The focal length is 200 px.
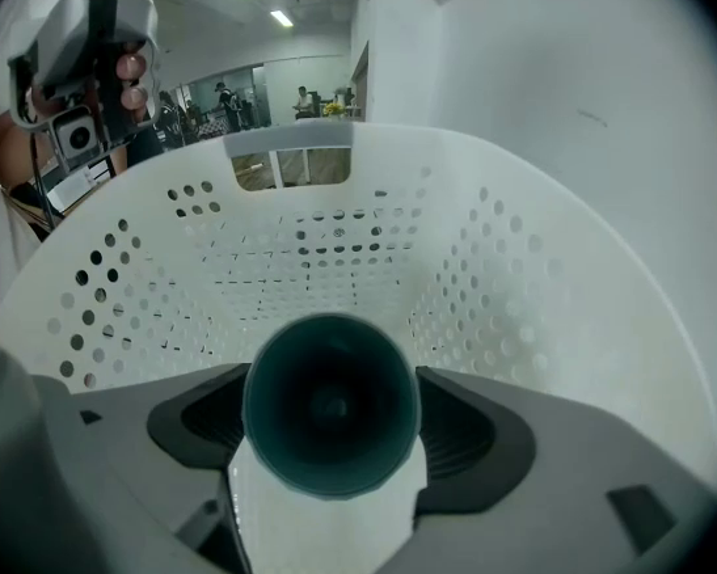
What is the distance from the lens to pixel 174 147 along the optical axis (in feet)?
5.60

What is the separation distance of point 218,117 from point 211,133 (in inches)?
18.45

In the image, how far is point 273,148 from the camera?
0.10 metres

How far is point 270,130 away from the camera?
0.09 meters

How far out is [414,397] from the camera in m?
0.07

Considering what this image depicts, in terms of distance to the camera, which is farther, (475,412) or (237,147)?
(237,147)

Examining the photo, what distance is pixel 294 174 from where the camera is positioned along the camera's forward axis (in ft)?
7.68

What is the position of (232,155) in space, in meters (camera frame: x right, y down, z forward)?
(-0.085, -0.090, 0.101)

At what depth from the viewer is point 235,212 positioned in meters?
0.14

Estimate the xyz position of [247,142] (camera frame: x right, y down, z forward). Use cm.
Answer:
(-7.1, -9.5, 9.6)

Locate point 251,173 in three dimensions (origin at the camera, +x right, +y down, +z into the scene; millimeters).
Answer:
(-1604, -1712, 2412)

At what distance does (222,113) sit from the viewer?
297.6cm

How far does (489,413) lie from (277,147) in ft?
0.55

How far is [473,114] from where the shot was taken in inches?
12.68

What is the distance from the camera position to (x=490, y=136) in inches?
11.70

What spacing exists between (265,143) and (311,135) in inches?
1.22

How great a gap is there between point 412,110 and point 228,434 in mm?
845

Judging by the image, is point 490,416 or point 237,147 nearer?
point 490,416

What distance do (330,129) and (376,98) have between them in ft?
2.17
